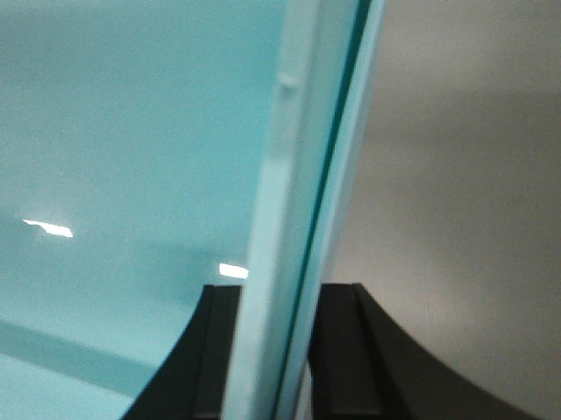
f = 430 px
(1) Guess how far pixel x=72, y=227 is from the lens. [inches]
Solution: 8.0
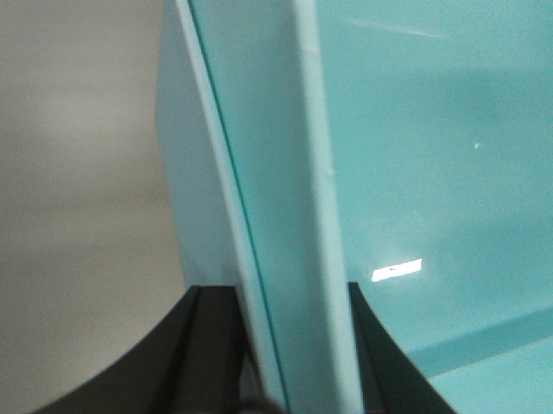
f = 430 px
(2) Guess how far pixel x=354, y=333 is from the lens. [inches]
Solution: 3.2
